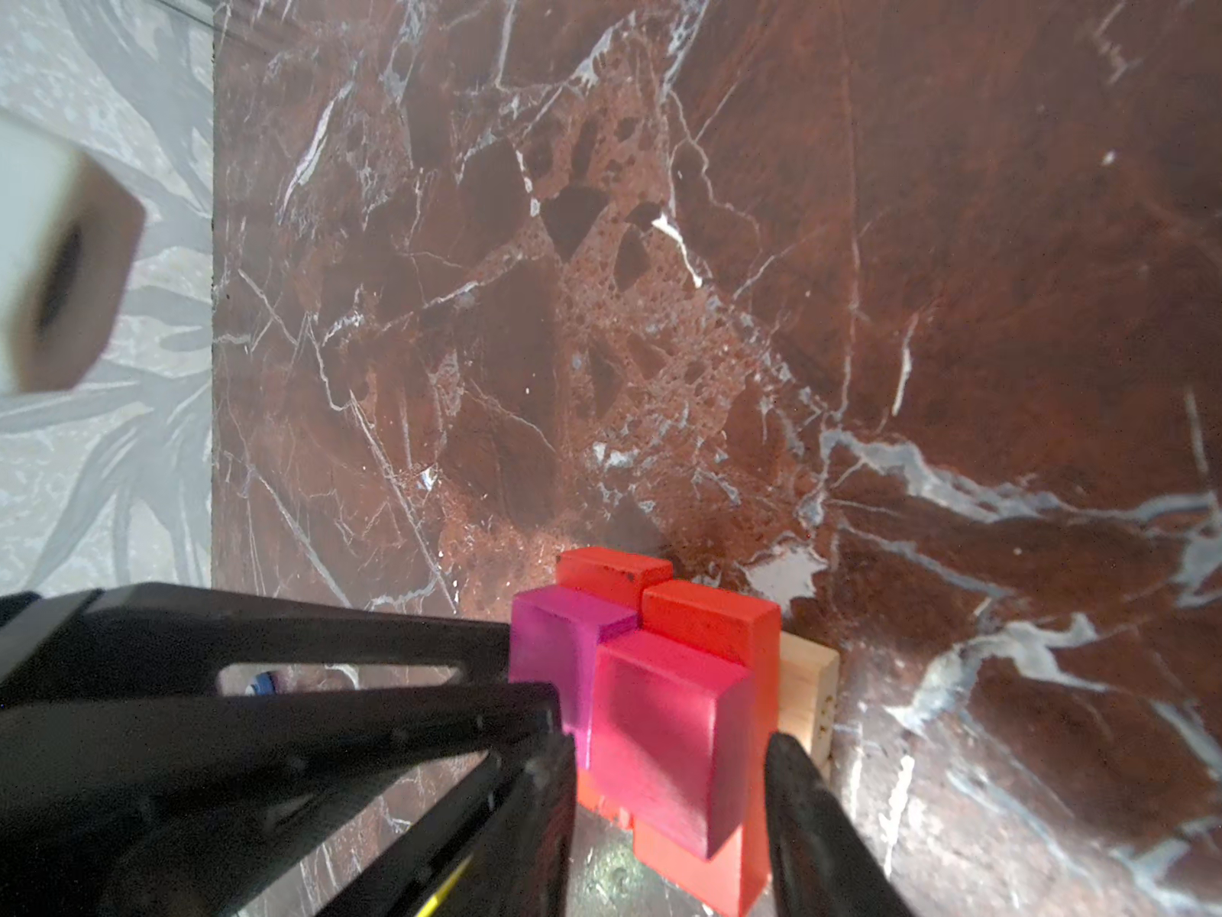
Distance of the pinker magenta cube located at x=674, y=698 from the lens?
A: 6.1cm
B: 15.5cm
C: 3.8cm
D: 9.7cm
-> D
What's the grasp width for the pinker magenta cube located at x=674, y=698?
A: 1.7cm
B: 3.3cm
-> B
